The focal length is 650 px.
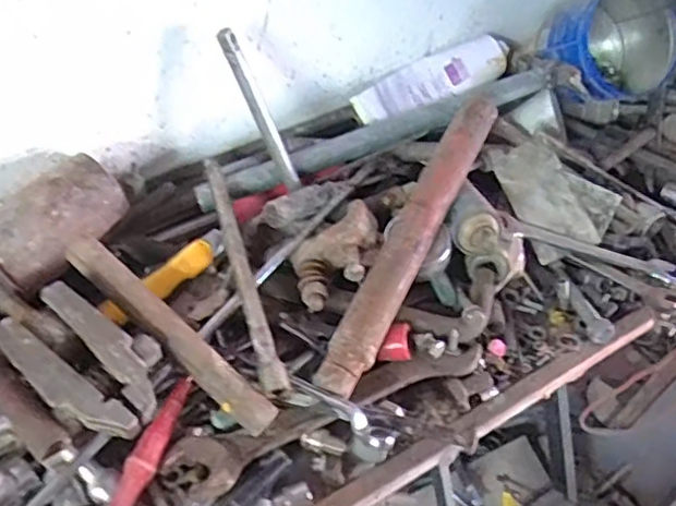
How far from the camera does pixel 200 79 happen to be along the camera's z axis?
61.3 cm

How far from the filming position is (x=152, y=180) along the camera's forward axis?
654 millimetres

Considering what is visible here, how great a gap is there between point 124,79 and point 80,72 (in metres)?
0.040

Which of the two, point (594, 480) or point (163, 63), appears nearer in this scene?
point (163, 63)

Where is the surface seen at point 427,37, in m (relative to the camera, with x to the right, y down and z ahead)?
(0.101, -0.243, 0.738)

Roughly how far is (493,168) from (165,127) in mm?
355

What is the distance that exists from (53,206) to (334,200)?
25.4cm

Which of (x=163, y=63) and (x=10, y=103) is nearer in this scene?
(x=10, y=103)

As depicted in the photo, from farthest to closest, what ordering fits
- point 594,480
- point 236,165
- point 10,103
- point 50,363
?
1. point 594,480
2. point 236,165
3. point 10,103
4. point 50,363

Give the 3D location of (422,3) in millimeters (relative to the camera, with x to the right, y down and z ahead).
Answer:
(91, -269, 705)

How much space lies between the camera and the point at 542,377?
2.063 feet

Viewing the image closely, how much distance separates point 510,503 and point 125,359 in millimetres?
1248

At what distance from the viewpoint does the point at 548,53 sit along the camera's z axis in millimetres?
790

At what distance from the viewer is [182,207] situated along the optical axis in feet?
2.218

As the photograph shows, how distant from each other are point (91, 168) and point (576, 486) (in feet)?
4.541

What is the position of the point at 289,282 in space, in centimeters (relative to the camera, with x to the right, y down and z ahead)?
(-4.6, 2.8, 62.0)

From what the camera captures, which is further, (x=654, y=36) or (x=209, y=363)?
(x=654, y=36)

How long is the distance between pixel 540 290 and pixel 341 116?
0.289 meters

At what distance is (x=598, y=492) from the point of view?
60.59 inches

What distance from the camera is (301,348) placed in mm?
608

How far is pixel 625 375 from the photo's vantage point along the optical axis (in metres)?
1.430

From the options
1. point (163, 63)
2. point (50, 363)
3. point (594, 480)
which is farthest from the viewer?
point (594, 480)

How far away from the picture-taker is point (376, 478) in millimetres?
543
